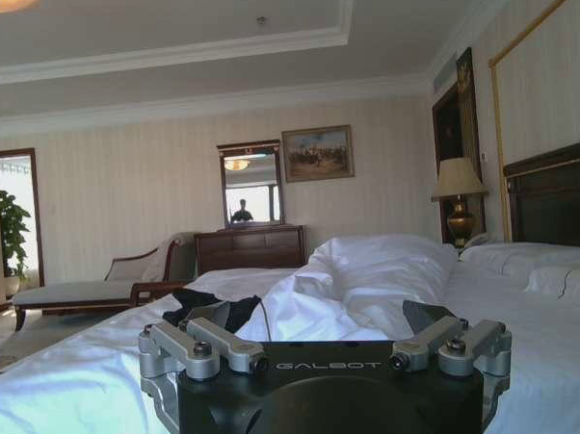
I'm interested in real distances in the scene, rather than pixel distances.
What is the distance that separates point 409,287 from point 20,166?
5.385 meters

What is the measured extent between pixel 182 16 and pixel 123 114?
2.013 metres

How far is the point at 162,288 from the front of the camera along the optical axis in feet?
8.302

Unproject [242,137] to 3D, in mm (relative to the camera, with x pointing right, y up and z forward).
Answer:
(-563, 941, 4503)

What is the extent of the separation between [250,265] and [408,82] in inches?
107.43

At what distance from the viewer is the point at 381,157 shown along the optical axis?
435.5cm

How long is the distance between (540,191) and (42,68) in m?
4.280

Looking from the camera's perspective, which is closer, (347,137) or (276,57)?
(276,57)

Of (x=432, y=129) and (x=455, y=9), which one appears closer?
(x=455, y=9)

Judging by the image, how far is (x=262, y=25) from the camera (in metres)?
3.240

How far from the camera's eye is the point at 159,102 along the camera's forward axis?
456.7 cm

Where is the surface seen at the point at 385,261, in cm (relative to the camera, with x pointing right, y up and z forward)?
(31.3, -14.6, 123.4)

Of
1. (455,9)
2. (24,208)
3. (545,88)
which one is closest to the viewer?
(545,88)

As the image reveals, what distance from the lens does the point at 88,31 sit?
10.227 feet

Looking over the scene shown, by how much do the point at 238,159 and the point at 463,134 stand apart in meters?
2.417

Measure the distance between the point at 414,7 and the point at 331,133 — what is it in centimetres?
169.3

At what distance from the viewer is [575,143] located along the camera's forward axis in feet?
6.010

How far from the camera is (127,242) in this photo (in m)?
4.610

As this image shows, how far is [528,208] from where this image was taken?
2.355 meters

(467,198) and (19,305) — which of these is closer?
(467,198)

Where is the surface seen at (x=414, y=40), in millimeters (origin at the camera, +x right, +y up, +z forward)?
(1151, 1626, 3485)

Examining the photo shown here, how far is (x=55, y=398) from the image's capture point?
0.798 m

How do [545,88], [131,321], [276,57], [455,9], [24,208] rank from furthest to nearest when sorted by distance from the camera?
[24,208] → [276,57] → [455,9] → [545,88] → [131,321]
